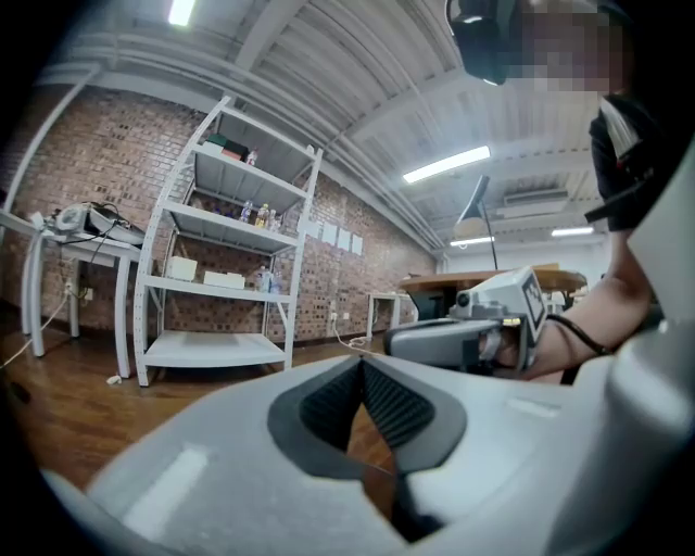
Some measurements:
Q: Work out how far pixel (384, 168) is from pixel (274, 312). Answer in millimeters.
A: about 2690 millimeters
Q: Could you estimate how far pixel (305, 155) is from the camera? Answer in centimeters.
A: about 117.2 centimeters
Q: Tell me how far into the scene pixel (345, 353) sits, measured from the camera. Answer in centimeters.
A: about 168.4 centimeters
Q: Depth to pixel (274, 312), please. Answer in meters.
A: about 1.527 meters
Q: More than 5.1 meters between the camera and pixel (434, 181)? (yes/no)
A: no
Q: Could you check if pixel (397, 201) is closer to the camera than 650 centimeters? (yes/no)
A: yes
